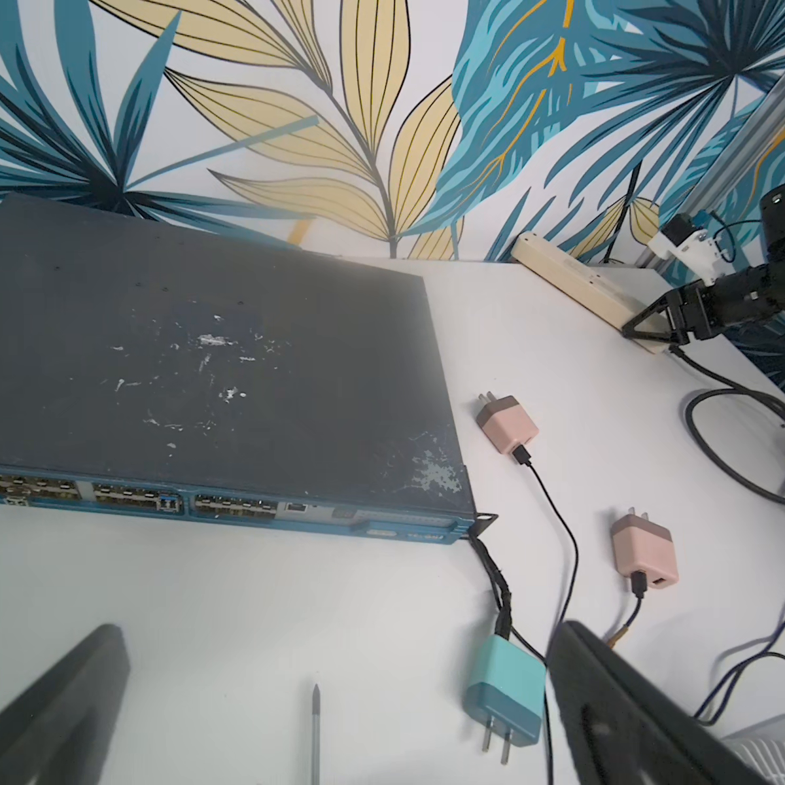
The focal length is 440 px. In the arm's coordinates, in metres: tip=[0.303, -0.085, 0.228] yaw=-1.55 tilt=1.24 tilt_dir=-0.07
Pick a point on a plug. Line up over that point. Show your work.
Plug: pixel (509, 674)
Spot straight below the gripper: (238, 760)
Offset right in the picture ≈ 0.165 m
Offset up in the picture ≈ 0.043 m
Picture right, in the arm's axes = (cos(yaw), sin(yaw)) = (cos(-1.55), sin(-1.55)) = (0.021, -1.000)
Picture up, in the arm's axes = (-sin(yaw), cos(yaw)) = (1.000, 0.021)
Move = offset right × picture right + offset up × picture up = 0.165 × (0.021, -1.000) + 0.043 × (1.000, 0.021) = (0.046, -0.164) m
New position = tip + move = (0.303, -0.085) + (0.046, -0.164) = (0.349, -0.249) m
Distance to move = √(0.046² + (-0.164)²) = 0.170 m
Lined up to begin with (within 0.02 m)? 0.170 ≥ 0.02, so no
